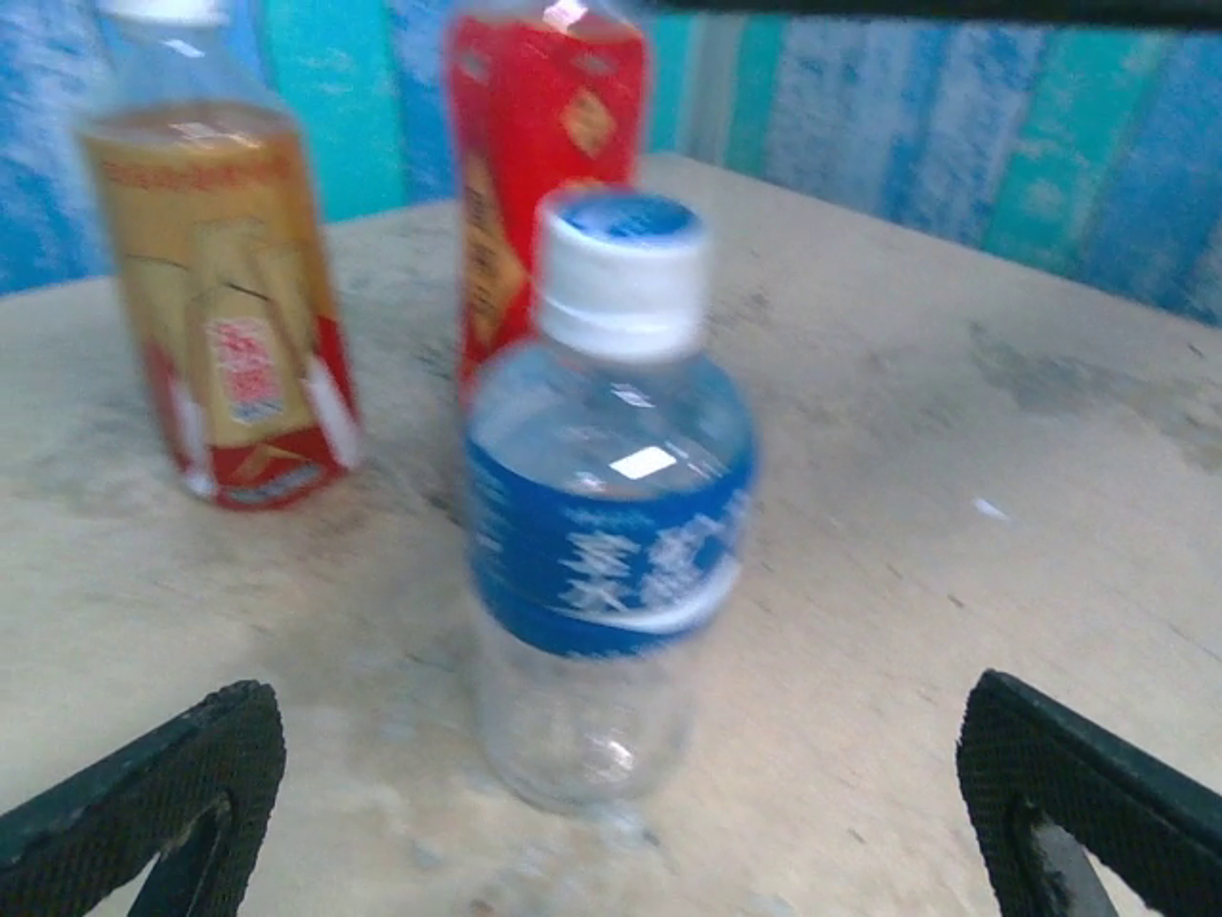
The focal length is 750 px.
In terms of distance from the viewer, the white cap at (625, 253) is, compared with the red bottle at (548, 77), closer.
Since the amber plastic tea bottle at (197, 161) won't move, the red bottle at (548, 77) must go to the left in the image to meet it.
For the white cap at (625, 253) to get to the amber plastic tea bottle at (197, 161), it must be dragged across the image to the left.
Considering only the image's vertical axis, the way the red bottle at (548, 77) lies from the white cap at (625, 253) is up.
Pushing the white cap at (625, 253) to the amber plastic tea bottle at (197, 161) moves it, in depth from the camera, farther
